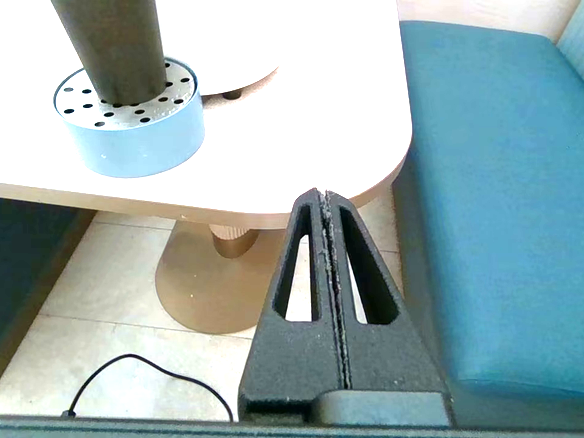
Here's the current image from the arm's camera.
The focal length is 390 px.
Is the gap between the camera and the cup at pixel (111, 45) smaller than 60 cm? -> Yes.
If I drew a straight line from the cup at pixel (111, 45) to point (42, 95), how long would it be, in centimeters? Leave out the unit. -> 18.2
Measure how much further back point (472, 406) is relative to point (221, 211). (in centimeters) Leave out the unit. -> 28.6
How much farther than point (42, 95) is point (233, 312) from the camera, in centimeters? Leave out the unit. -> 63.7
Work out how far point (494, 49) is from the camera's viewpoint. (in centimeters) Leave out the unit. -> 117.8
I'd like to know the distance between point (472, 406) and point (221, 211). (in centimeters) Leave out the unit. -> 52.8
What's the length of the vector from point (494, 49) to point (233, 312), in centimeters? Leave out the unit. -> 108.5
